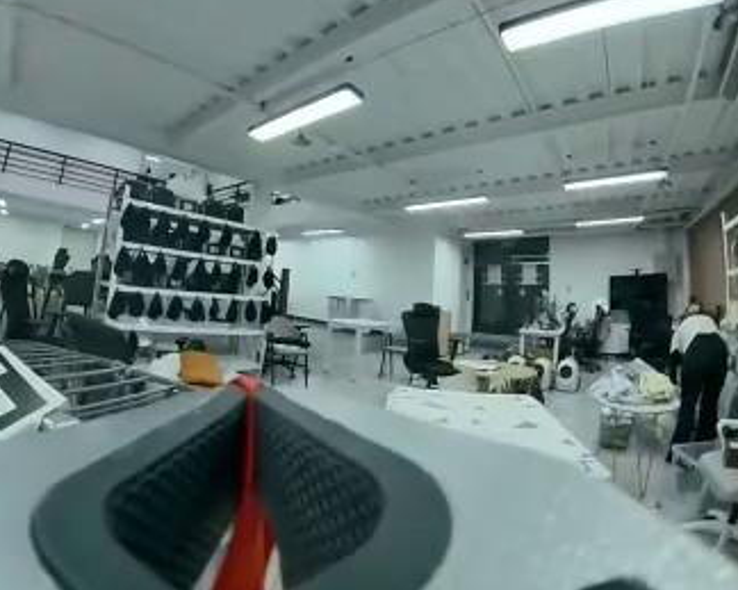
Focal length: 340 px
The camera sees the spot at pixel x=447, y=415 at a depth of 138.8cm.
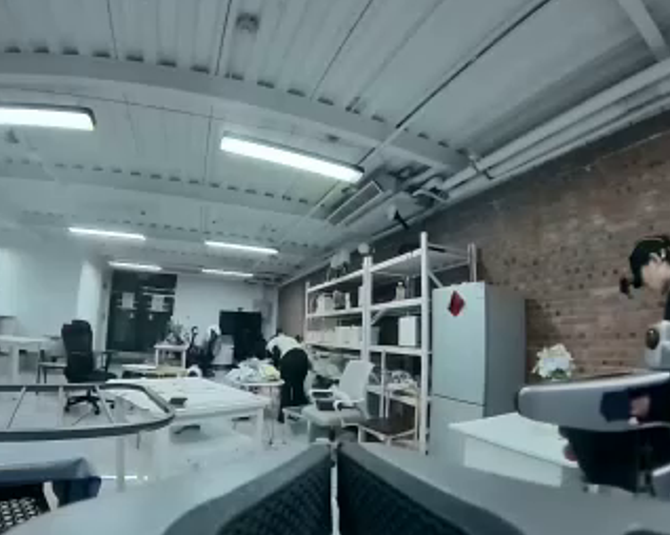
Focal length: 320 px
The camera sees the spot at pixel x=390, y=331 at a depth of 386.2cm.
